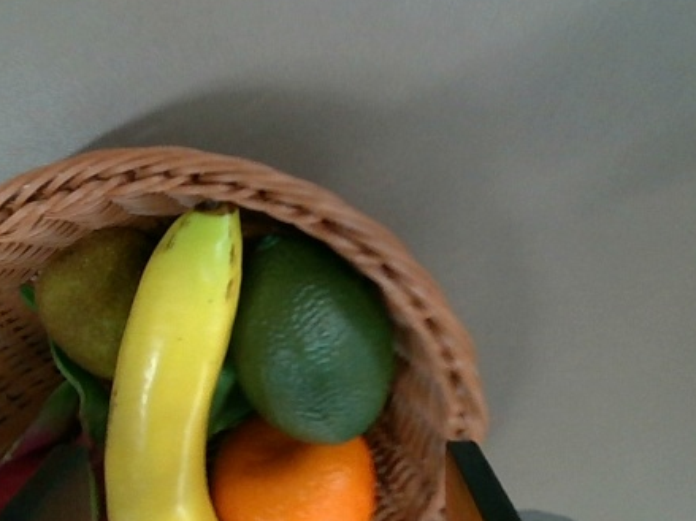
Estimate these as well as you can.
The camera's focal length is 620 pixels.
So how far away from us is point column 46, row 317 in this picture? (in cm) Format: JSON Answer: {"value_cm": 23.6}
quick q: the orange located at column 292, row 499 farther from cam than the yellow banana located at column 170, row 437? Format: JSON Answer: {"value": true}
Judging from the image, how far is the orange located at column 292, row 499 from point column 46, row 317? (in cm) Format: JSON Answer: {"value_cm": 12.2}
Tell me how far into the scene the dark green fruit located at column 313, row 341 sits, measured from the camera. (in cm) Format: JSON Answer: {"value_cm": 22.4}
Checking: how far is point column 121, row 258 from my camera right now? (in cm) Format: JSON Answer: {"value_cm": 23.5}
Could you estimate how far point column 194, row 277 is from the camera? (in cm) Format: JSON Answer: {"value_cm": 20.4}
